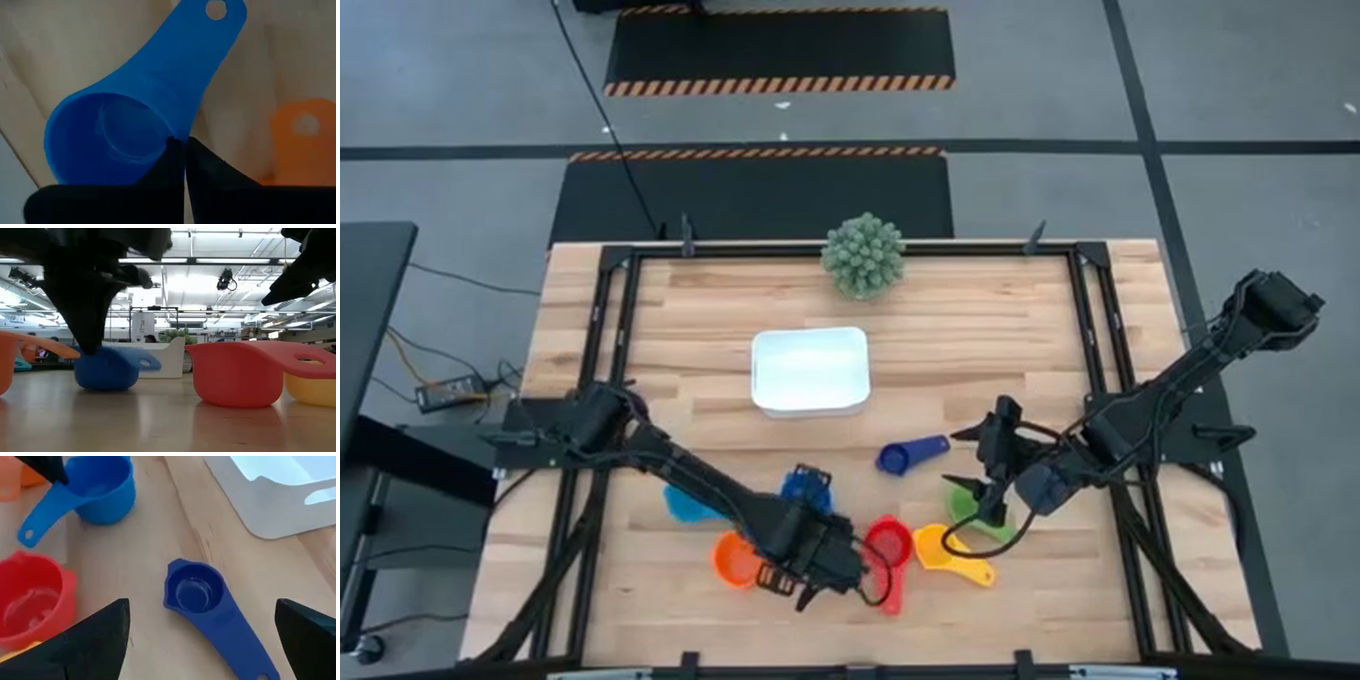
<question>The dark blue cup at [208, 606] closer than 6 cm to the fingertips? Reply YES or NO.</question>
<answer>NO</answer>
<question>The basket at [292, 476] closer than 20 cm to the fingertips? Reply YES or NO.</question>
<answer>NO</answer>
